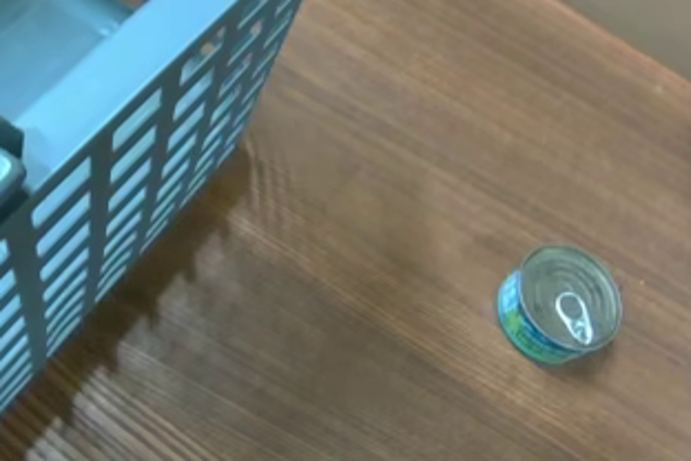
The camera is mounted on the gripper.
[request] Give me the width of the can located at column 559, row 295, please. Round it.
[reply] Looks like 0.08 m.
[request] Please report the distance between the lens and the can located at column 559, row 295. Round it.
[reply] 0.47 m.
